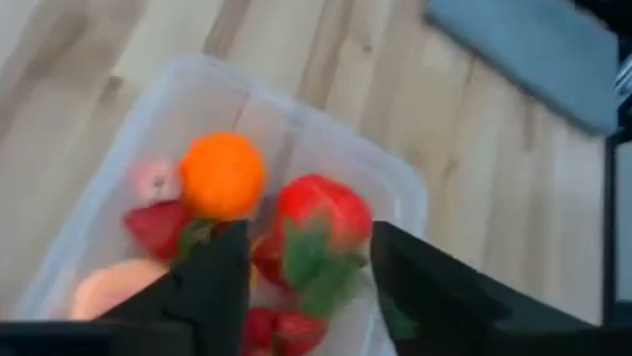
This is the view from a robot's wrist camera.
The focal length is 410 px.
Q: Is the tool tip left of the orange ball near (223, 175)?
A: No
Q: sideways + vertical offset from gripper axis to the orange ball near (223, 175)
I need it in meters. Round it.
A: Left 0.04 meters, down 0.03 meters
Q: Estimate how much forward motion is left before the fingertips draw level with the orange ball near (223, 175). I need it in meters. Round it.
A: 0.12 meters
